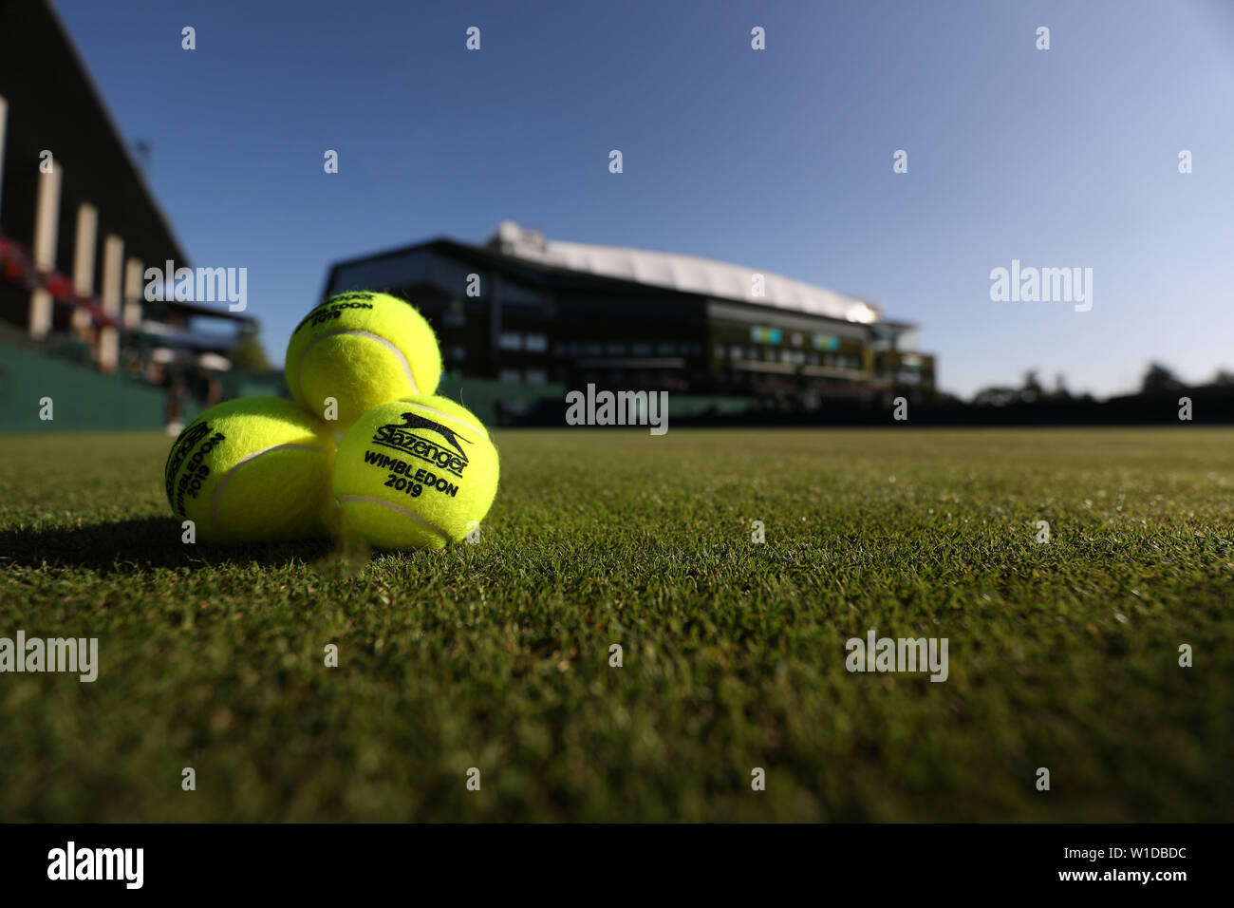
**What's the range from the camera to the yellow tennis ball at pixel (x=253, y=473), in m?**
0.251 meters

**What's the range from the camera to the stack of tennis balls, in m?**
0.253 meters

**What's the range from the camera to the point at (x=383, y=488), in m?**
0.245 meters

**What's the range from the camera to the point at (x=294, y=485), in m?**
0.255 meters

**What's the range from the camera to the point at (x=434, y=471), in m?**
0.247 meters

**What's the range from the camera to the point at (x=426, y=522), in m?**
0.249 meters

